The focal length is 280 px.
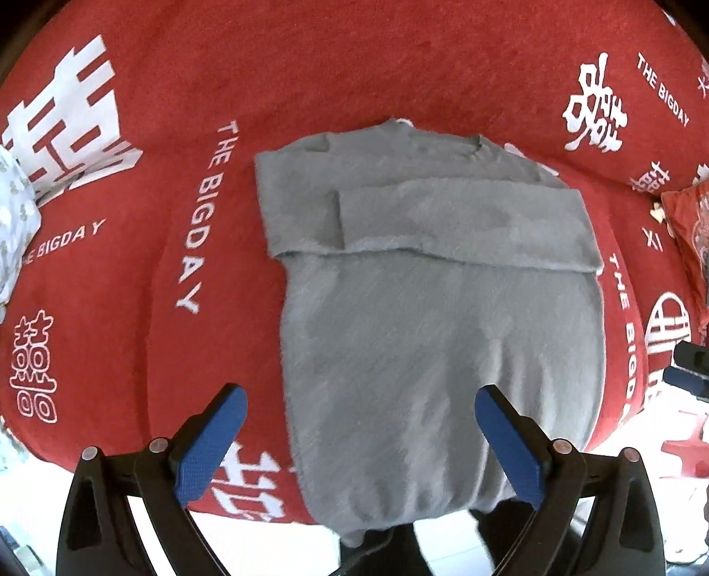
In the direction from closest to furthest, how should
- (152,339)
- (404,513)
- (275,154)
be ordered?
(404,513) → (152,339) → (275,154)

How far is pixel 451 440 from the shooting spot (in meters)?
0.230

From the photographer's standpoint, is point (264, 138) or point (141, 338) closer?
point (141, 338)

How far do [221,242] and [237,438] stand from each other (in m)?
0.210

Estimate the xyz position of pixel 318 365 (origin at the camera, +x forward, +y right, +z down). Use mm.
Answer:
(241, -32, 68)

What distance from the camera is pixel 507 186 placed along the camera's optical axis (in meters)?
0.335

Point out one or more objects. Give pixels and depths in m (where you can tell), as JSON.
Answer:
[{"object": "red patterned cushion", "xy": [691, 231]}, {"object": "red blanket", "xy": [128, 290], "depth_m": 0.272}, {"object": "grey sweater", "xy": [430, 313], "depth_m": 0.263}]

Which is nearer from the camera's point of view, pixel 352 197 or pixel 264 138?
pixel 352 197

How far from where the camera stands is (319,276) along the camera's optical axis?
10.41 inches

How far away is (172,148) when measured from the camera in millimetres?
346

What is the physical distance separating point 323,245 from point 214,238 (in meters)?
0.133

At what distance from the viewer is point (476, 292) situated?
0.274 m

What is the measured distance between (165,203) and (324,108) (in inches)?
10.02

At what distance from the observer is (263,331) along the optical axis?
0.846 ft

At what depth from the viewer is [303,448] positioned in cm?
22.0

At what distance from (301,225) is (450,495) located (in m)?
0.327

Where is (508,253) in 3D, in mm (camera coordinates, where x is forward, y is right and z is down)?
(294, 181, -43)

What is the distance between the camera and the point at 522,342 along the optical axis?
260 mm
